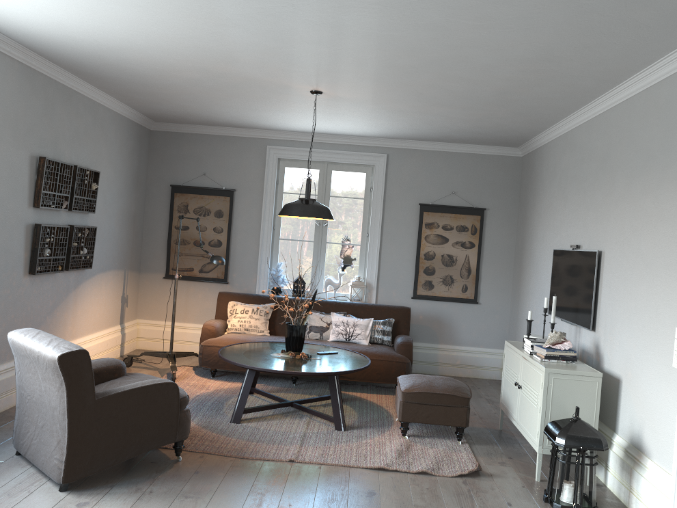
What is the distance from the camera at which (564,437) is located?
3571 mm

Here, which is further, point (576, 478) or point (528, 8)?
point (576, 478)

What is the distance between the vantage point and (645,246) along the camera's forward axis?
383 cm

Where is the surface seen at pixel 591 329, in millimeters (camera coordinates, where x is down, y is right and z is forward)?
(562, 1892, 4530)

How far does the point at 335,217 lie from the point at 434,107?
2.31 m

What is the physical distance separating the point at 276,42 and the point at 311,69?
59cm

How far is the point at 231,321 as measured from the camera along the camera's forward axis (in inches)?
255

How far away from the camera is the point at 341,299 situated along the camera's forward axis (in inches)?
288

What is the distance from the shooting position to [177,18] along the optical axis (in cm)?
360

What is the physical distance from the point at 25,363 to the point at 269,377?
3016mm

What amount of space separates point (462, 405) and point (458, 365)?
8.56ft

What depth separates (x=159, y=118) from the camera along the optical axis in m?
7.00

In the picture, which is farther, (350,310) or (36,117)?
(350,310)

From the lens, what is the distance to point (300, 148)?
23.7ft

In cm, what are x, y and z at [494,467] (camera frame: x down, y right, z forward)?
(149, 109, 425)

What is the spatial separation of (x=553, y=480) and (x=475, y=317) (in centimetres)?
358

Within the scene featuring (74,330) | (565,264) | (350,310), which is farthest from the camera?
(350,310)

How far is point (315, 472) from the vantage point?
12.8 feet

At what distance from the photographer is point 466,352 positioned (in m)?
7.19

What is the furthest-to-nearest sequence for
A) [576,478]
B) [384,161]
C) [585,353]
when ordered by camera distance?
[384,161]
[585,353]
[576,478]

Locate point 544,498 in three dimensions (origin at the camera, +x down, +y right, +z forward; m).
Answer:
(1.49, 1.26, 3.71)

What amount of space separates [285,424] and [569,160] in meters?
3.38

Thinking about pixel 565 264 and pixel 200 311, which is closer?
pixel 565 264
